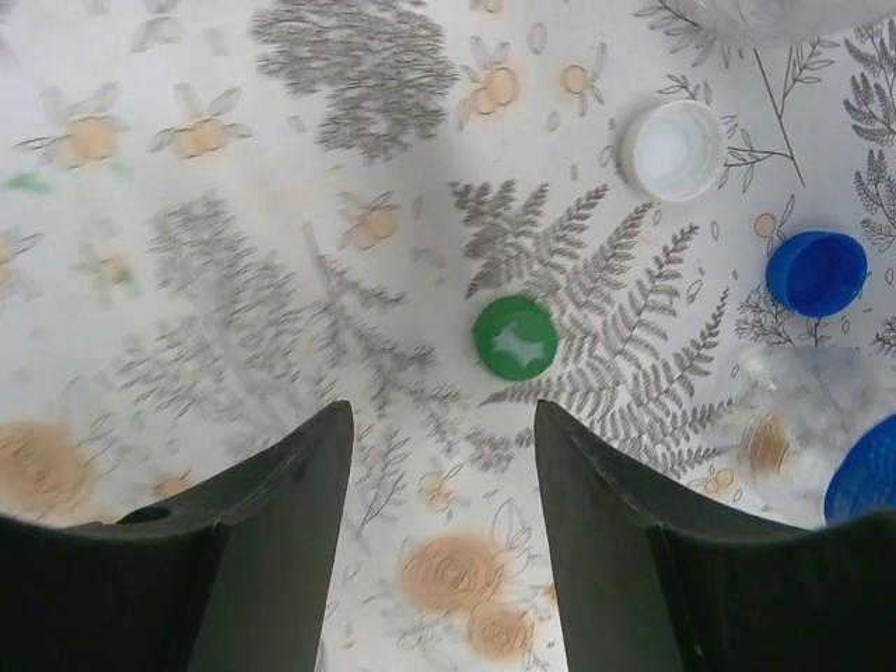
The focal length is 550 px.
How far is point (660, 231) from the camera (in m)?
0.197
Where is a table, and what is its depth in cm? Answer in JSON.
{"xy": [282, 210], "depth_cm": 18.6}
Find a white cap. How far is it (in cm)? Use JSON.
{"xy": [672, 149], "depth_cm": 18.3}
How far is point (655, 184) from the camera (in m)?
0.185
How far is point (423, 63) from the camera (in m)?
0.174
